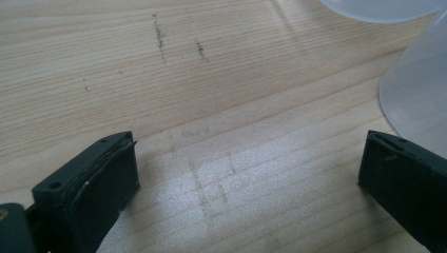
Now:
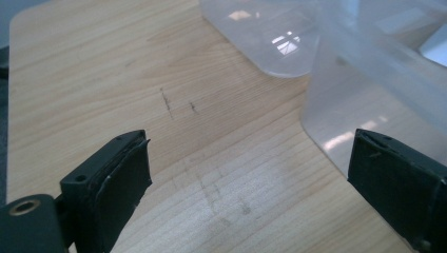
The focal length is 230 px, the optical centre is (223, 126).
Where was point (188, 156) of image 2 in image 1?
[180, 127]
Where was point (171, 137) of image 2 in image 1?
[156, 91]
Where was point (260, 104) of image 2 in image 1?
[312, 64]
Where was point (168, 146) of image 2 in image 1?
[149, 103]
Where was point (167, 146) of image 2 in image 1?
[147, 103]
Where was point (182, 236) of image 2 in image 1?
out of view
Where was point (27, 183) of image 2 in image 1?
out of view
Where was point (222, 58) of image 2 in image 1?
out of view
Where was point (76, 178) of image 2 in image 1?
on the gripper
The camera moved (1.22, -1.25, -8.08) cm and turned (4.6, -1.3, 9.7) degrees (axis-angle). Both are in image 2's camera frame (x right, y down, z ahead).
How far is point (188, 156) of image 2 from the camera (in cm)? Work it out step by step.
Match in image 1: (180, 127)
Lens distortion: small
Corrected for the turn = (180, 127) rotated by (-4.6, 1.3, -9.7) degrees = (188, 152)
Parallax in y = 152 − 156 = -4 px, too small to triangulate
Depth by eye ≈ 19.0 cm
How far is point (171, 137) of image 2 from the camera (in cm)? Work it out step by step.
Match in image 1: (156, 91)
Lens distortion: small
Corrected for the turn = (156, 91) rotated by (-4.6, 1.3, -9.7) degrees = (159, 121)
Parallax in y = 121 − 137 = -16 px
Pixels from centre = 121 − 126 = -5 px
Depth = (focal length × move down − pixels from centre × move ahead) ÷ parallax = (230 × (-1.25) − (-5) × (-8.08)) ÷ (-16) = (-287.5 − 40.4) ÷ (-16) = -327.9 ÷ (-16) = 20.5 cm
